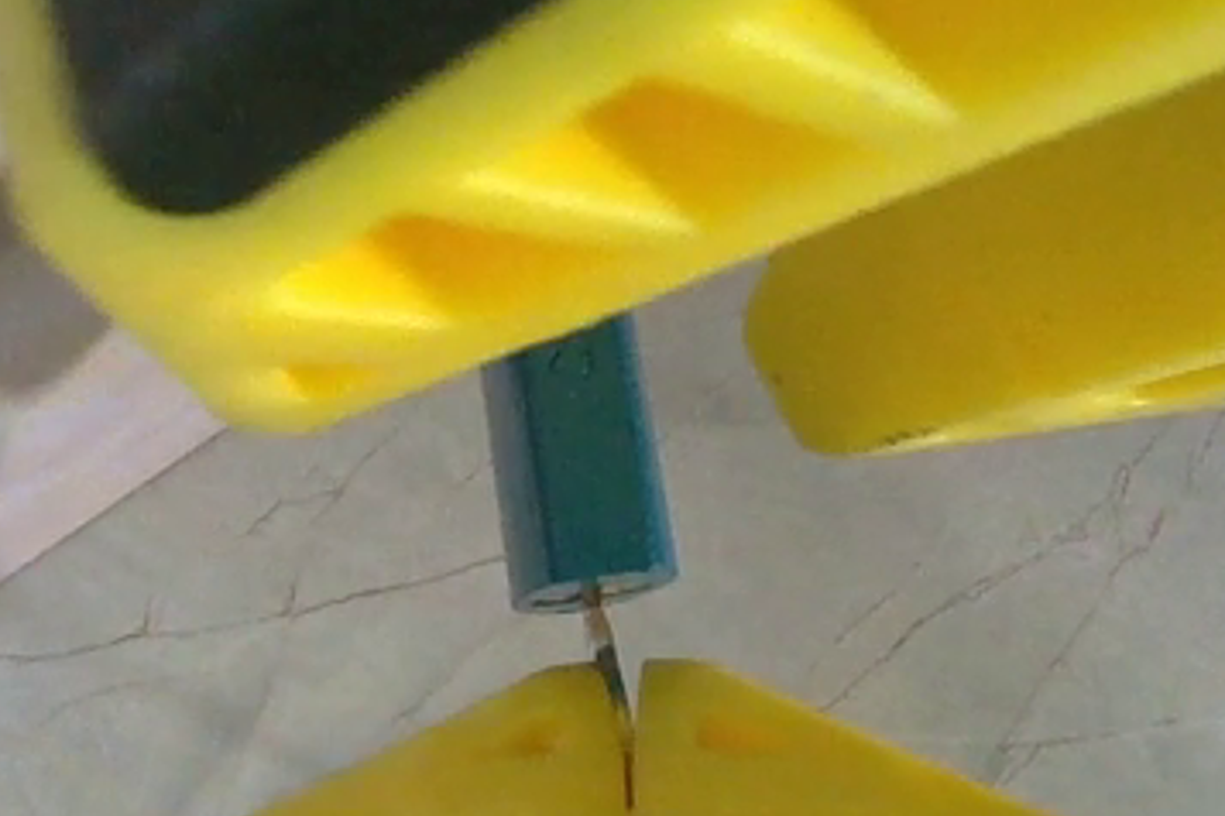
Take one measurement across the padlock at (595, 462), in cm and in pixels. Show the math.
Real span ≈ 1.1 cm
Endpoints: (494, 481), (656, 452)
Span in pixels = √((656 − 494)² + (481 − 452)²) = 165 px
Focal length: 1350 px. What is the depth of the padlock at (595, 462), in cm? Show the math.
Depth = focal length × real span ÷ span in pixels = 1350 × 1.1 ÷ 165 = 9.0 cm
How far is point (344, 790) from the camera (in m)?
0.074
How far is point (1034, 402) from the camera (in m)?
0.086
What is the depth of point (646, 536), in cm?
9.1
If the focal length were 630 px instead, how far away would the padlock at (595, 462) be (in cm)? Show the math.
Depth = focal length × real span ÷ span in pixels = 630 × 1.1 ÷ 165 = 4.2 cm
